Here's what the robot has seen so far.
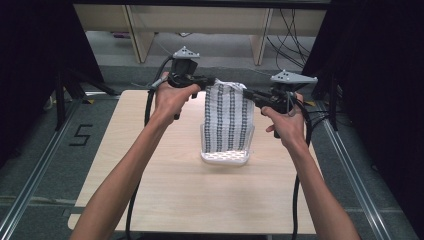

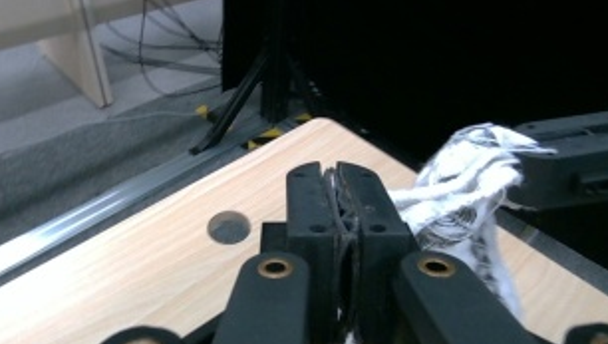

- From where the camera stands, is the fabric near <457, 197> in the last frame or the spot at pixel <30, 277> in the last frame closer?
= fabric near <457, 197> in the last frame
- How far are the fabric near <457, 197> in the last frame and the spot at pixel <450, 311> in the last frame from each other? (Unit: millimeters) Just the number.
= 67
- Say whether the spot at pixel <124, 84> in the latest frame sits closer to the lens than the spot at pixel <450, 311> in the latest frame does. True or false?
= false
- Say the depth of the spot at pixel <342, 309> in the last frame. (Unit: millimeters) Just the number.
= 83
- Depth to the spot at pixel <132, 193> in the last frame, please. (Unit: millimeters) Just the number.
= 1325
